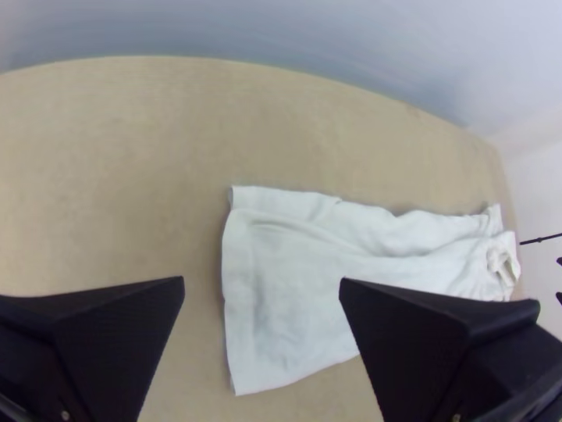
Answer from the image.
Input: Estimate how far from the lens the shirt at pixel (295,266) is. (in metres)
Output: ~0.224 metres
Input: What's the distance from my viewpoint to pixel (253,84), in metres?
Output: ~0.256 metres
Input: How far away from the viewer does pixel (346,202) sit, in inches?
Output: ~10.1 inches
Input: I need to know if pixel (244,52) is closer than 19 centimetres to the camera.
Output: no
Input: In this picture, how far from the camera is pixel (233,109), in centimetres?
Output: ~23.9 centimetres
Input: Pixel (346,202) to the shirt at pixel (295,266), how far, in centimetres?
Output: ~8.2 centimetres
